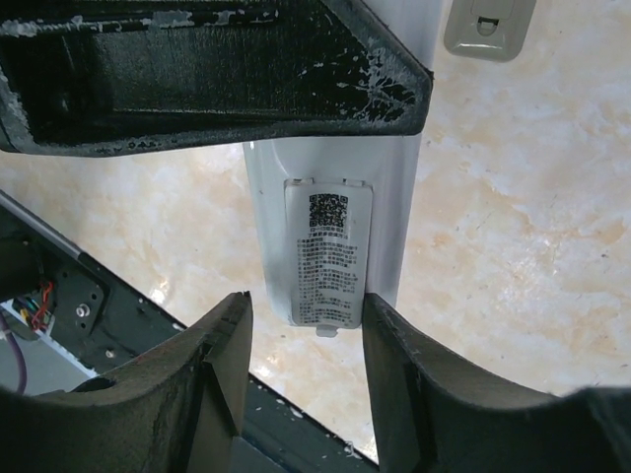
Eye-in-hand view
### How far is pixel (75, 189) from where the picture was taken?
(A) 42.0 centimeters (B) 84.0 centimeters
(A)

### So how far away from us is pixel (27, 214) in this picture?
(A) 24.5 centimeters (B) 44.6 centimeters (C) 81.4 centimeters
(B)

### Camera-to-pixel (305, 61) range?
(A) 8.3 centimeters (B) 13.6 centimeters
(A)

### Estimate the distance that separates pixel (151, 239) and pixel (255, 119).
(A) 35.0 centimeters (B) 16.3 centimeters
(A)

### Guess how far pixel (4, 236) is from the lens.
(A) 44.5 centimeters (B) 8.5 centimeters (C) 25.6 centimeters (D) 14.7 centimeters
(A)

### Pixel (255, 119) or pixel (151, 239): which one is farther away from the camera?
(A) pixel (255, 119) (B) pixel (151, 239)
(B)

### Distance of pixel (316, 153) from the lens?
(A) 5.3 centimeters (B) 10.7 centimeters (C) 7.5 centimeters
(B)

